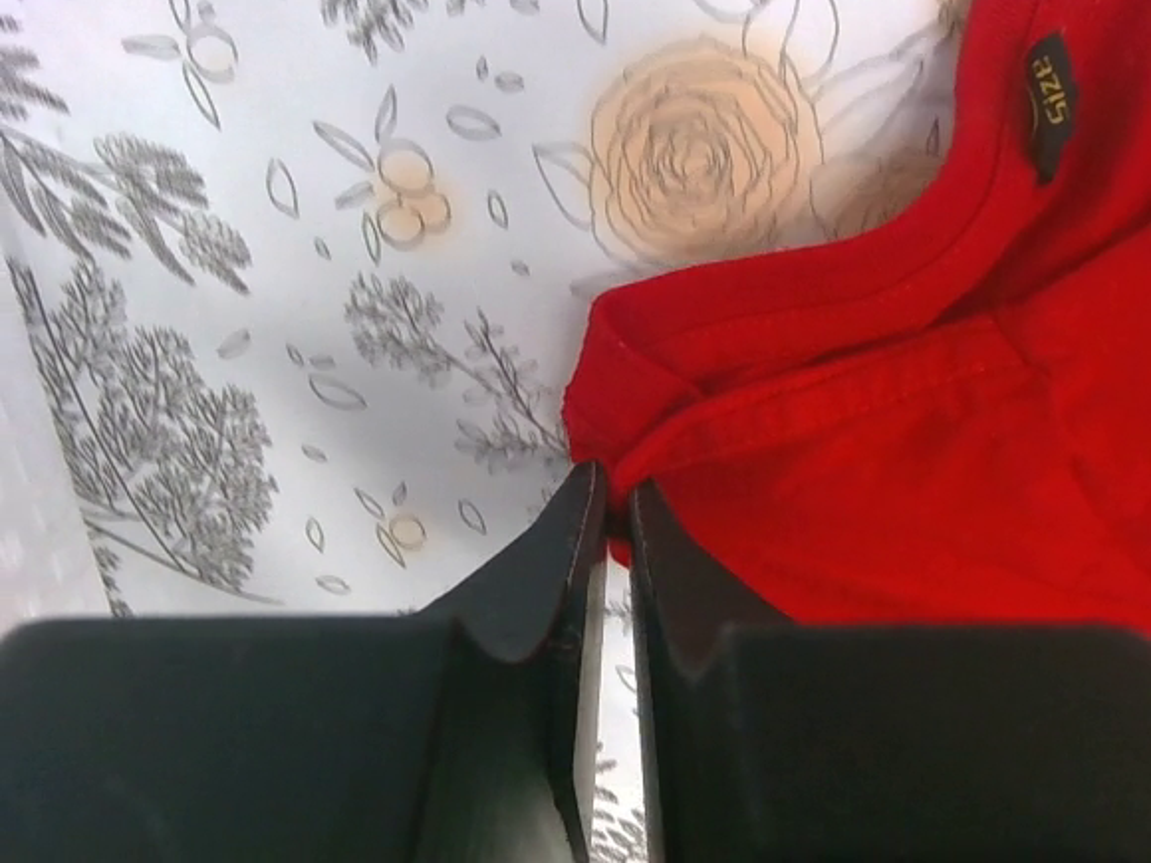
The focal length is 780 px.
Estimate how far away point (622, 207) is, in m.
0.138
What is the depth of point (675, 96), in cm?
13.1
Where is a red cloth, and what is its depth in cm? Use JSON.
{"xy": [985, 407], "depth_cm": 14.4}
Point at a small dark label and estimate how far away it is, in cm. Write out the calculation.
Position in the image: (1052, 88)
Edges: (1050, 34), (1055, 175)
Size in pixels = √((1055 − 1050)² + (175 − 34)²) = 141 px
Real size ≈ 2.2 cm
Distance = focal length × real size ÷ size in pixels = 780 × 2.2 ÷ 141 = 12.2 cm
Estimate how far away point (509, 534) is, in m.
0.159
